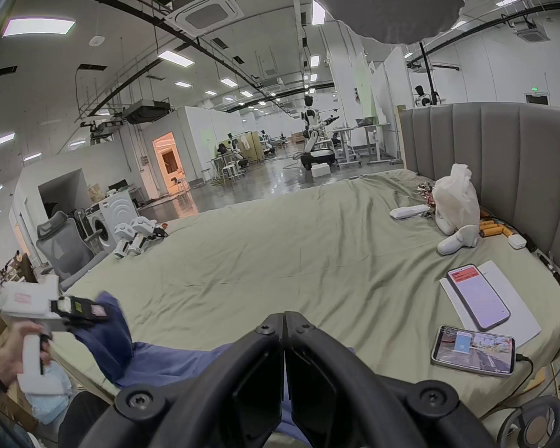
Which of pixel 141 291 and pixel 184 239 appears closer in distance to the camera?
pixel 141 291

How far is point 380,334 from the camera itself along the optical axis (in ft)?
0.94

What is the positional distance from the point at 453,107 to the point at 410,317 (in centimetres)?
74.3

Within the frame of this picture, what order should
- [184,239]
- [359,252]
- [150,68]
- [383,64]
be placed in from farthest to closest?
[150,68]
[383,64]
[184,239]
[359,252]

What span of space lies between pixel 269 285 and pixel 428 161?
88.8 centimetres

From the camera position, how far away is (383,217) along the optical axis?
2.067 ft

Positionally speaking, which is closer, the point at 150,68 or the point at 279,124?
the point at 150,68

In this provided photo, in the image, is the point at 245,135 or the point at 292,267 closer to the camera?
the point at 292,267

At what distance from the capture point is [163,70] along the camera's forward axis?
5.18 metres

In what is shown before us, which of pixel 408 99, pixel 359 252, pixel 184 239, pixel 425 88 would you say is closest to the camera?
pixel 359 252

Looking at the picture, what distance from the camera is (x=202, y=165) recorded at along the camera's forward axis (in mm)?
6706

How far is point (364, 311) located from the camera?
13.36 inches

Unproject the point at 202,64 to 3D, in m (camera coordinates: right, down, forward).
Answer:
(-2.791, -5.560, 5.532)

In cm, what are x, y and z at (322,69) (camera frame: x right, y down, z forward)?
(141.4, -541.8, 582.7)

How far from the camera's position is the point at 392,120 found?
2938 millimetres

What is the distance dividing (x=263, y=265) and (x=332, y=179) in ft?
9.43

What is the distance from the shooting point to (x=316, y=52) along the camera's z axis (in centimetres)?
523.2

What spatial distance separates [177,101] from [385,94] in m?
7.05

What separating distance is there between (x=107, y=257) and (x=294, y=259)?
52.32 inches

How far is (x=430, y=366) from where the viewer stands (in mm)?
199

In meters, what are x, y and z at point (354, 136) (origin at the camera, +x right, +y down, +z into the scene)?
(1.806, -2.149, 4.564)

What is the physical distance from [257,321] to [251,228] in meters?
0.50

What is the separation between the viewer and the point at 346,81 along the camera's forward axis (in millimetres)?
4702
